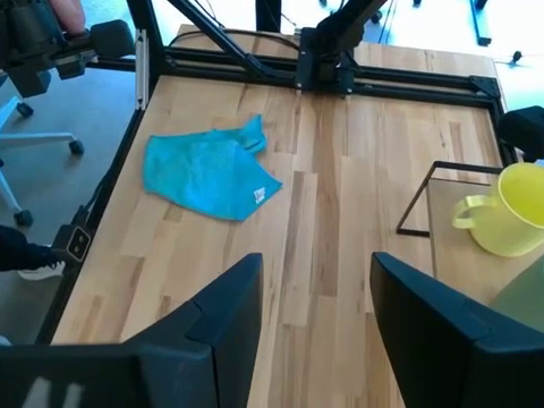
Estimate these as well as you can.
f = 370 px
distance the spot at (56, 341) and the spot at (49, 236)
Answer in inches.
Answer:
The estimated distance from the spot at (49, 236) to the spot at (56, 341) is 47.4 in.
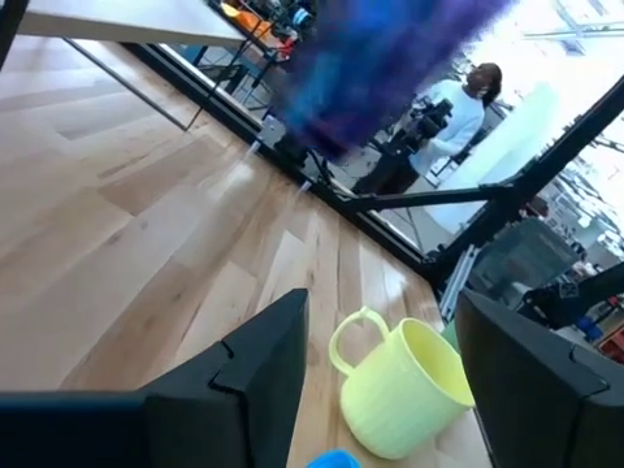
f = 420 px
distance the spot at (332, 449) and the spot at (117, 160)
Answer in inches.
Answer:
The estimated distance from the spot at (117, 160) to the spot at (332, 449) is 13.2 in.
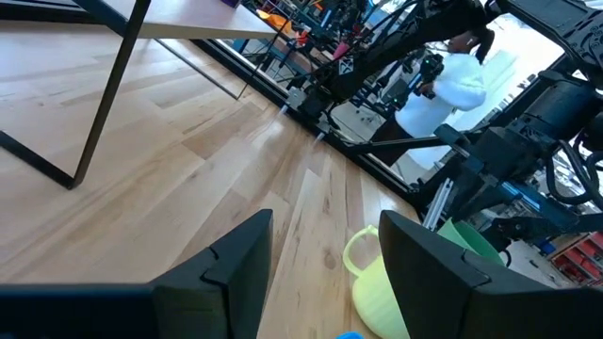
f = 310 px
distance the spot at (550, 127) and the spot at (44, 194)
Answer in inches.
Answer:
The estimated distance from the spot at (44, 194) to the spot at (550, 127) is 20.8 in.
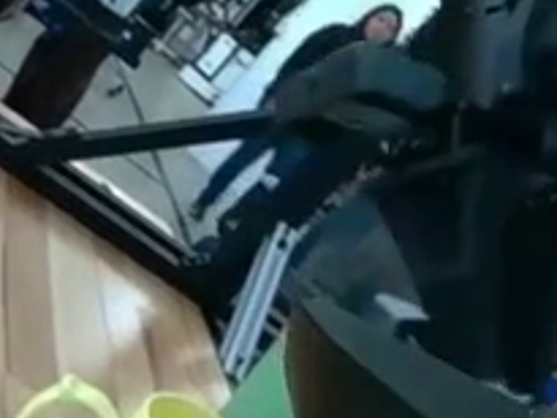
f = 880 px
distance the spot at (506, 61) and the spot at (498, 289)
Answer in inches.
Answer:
The estimated distance from the spot at (498, 289) to the spot at (506, 61) is 3.2 in.
